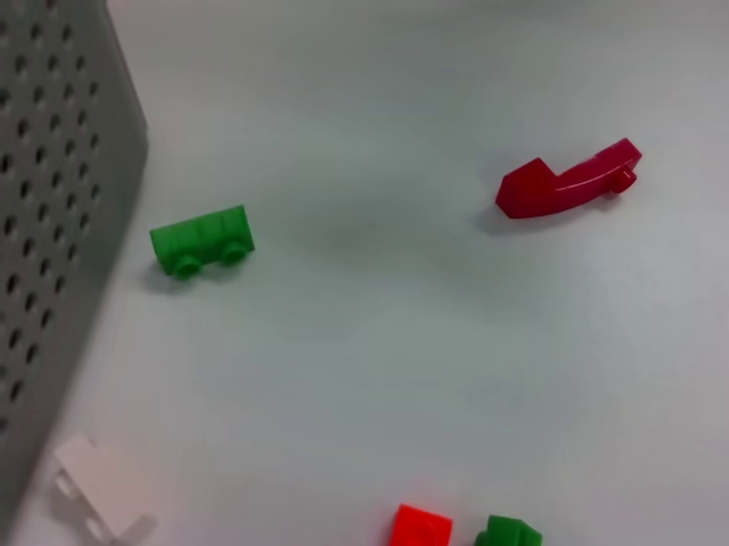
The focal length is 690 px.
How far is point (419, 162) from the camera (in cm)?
25.7
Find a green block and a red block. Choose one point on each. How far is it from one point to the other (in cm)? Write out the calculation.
Green block: at (203, 241), depth ≈ 22.5 cm
Red block: at (566, 183), depth ≈ 23.6 cm
Offset in the image plane ≈ 12.2 cm
Depth offset = 23.6 − 22.5 = 1.1 cm
Total distance = √(offset in the image plane² + depth offset²) = √(12.2² + 1.1²) = 12.2 cm
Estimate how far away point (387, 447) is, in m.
0.210
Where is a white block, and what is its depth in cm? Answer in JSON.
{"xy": [97, 490], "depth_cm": 19.1}
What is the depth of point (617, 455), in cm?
20.8
